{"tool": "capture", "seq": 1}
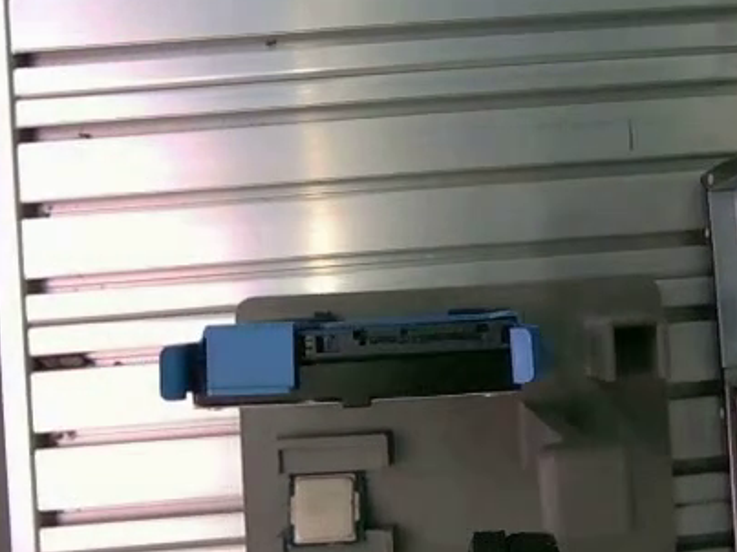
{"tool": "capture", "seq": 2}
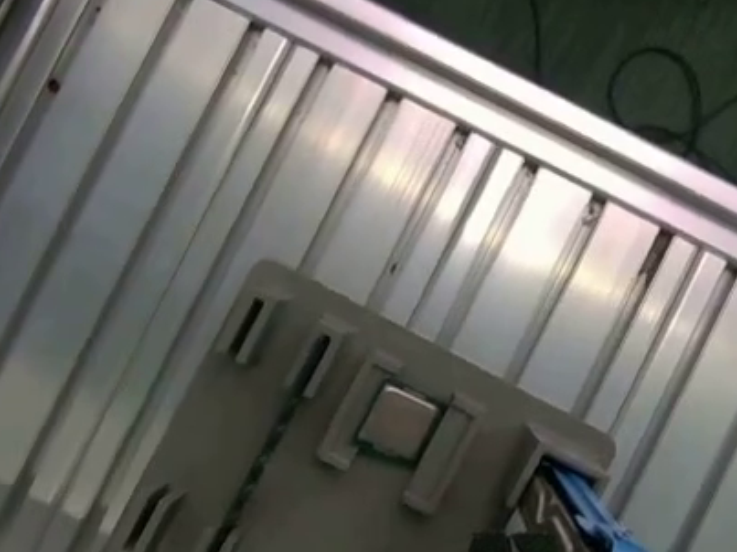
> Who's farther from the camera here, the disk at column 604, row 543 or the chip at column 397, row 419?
the chip
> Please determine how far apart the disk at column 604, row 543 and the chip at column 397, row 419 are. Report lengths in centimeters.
about 15 centimeters
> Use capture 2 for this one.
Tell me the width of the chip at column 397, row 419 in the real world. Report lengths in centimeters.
about 3 centimeters
